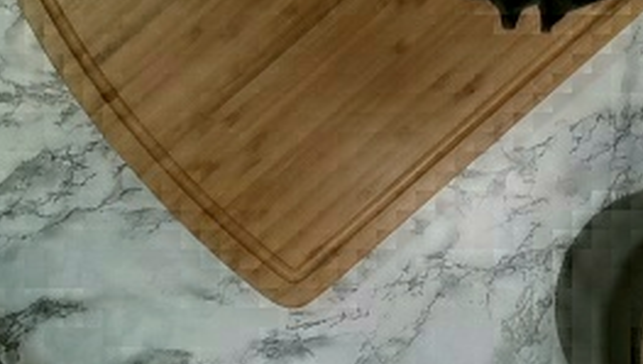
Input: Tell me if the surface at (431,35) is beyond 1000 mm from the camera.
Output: nope
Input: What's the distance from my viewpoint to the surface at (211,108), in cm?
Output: 49.6 cm
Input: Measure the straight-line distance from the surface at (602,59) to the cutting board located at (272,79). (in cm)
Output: 21.9 cm
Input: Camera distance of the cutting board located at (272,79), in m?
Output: 0.491 m
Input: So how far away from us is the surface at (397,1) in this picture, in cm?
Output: 48.3 cm
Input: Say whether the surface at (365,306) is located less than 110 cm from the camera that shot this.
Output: yep
